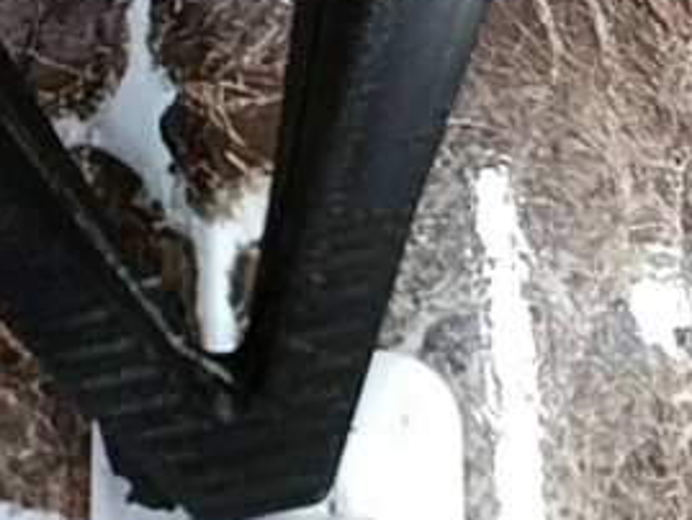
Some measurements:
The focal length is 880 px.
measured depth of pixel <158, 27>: 5.8 in
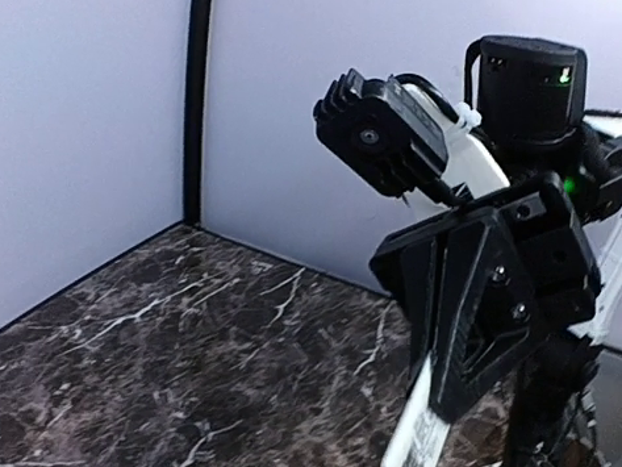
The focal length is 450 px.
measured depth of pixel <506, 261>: 7.1 in
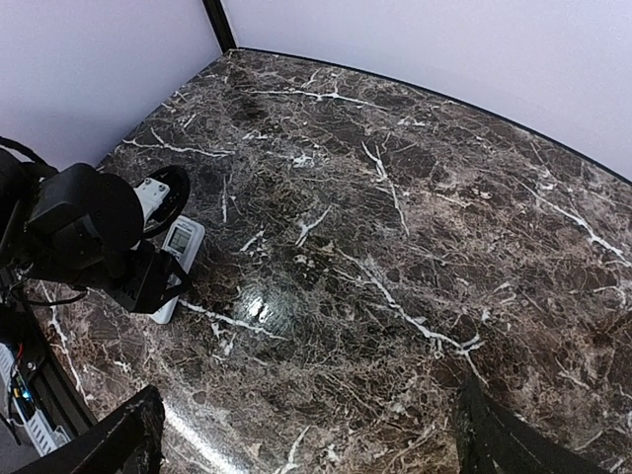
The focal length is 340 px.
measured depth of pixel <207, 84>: 25.7 in
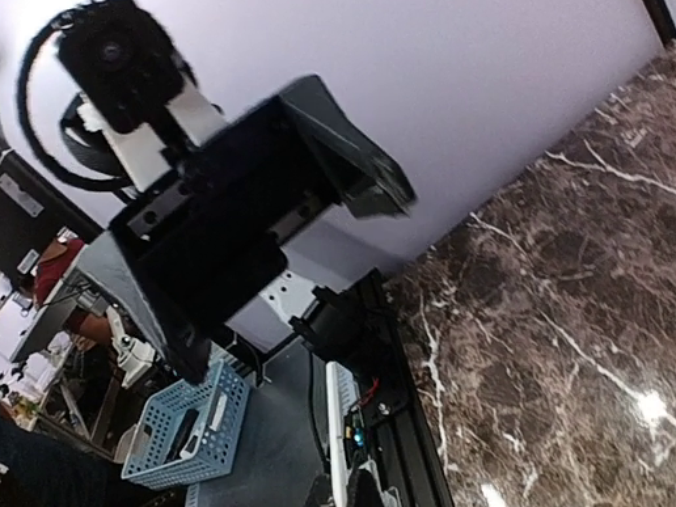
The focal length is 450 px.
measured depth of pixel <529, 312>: 19.3 in
